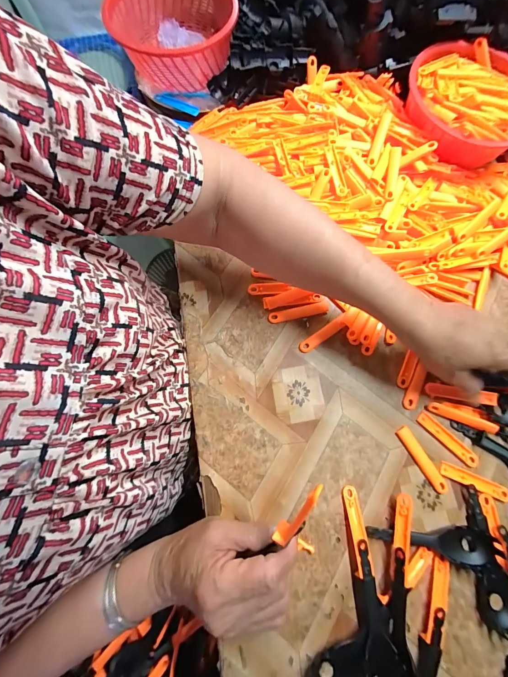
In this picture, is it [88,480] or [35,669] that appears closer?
[88,480]

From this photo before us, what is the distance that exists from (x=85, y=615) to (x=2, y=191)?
1.121 ft

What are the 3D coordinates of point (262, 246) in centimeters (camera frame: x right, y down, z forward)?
(1.0, -8.9, 27.3)

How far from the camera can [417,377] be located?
342mm

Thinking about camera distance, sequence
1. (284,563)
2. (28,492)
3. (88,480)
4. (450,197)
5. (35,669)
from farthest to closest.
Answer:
1. (450,197)
2. (35,669)
3. (284,563)
4. (88,480)
5. (28,492)

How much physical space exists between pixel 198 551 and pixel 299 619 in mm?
130

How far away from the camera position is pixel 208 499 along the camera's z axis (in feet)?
1.07

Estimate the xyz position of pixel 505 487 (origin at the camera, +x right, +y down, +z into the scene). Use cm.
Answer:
(27.7, 16.1, 31.5)

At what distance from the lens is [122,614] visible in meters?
0.29

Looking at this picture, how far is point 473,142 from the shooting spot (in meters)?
0.34

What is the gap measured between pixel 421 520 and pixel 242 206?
366 mm

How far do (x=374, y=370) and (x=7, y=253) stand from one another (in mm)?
347

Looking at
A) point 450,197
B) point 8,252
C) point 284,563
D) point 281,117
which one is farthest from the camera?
point 281,117

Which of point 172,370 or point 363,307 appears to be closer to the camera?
point 363,307

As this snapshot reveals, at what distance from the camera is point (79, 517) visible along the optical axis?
8.67 inches

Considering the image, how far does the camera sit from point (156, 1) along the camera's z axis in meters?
0.46

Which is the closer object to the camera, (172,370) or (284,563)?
(284,563)

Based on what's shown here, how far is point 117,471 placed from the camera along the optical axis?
0.805 ft

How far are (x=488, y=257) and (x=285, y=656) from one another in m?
0.49

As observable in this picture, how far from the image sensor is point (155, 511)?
1.051 feet

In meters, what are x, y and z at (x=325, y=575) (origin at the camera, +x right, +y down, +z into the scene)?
(0.074, 0.233, 0.304)

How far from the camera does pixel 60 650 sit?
0.28 m

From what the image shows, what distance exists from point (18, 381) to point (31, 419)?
0.03 meters
